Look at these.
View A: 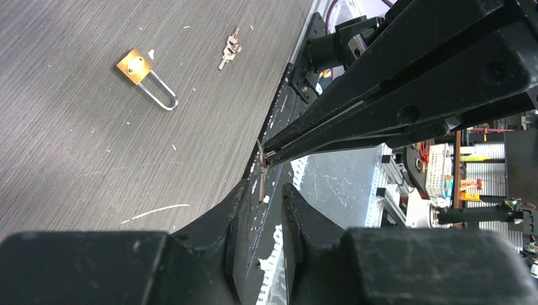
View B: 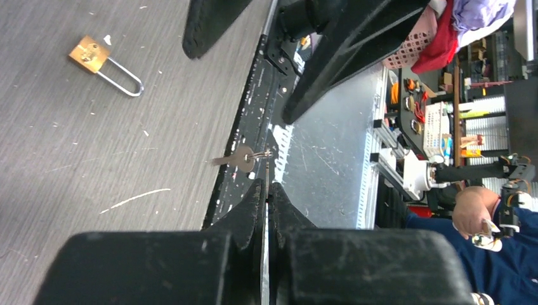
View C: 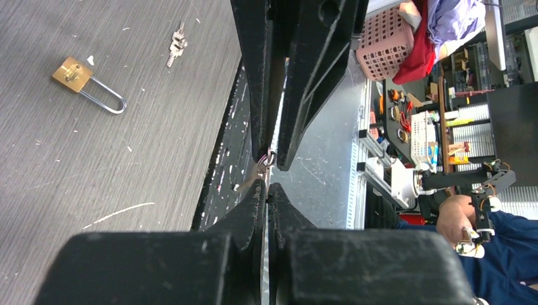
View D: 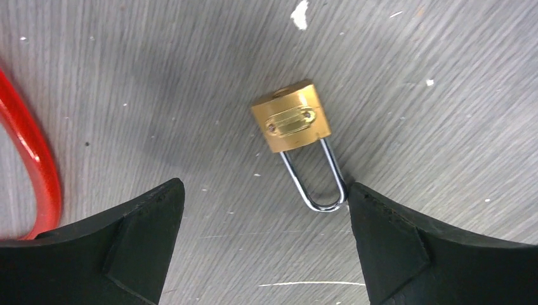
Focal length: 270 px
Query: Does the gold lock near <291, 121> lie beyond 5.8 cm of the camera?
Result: yes
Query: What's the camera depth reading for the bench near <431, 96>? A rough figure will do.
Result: 12 cm
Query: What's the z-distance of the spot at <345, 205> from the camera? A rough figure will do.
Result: 16 cm
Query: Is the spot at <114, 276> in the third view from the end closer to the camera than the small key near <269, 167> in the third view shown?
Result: yes
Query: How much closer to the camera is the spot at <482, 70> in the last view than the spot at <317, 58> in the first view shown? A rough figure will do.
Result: 41 cm
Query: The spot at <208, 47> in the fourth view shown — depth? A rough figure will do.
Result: 12 cm
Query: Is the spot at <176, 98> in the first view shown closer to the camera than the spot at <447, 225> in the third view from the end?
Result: yes
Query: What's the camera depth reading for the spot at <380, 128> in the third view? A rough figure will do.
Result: 119 cm
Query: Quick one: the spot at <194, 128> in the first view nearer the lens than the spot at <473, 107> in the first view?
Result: no
